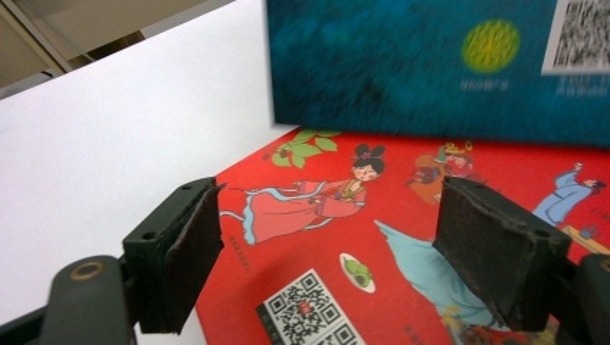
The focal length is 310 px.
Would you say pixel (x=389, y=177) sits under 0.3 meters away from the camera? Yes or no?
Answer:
yes
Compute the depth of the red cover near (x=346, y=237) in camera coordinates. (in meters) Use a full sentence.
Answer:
Looking through the camera, the red cover near (x=346, y=237) is about 0.118 meters away.
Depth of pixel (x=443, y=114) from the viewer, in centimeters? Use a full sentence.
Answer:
Measured from the camera, pixel (x=443, y=114) is 13.4 centimeters away.
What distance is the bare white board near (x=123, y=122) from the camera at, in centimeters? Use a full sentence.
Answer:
The range from the camera to the bare white board near (x=123, y=122) is 27.1 centimeters.
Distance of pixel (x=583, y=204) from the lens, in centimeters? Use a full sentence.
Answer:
In this image, the depth of pixel (x=583, y=204) is roughly 10.5 centimeters.
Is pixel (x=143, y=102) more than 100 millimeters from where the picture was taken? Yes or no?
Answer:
yes
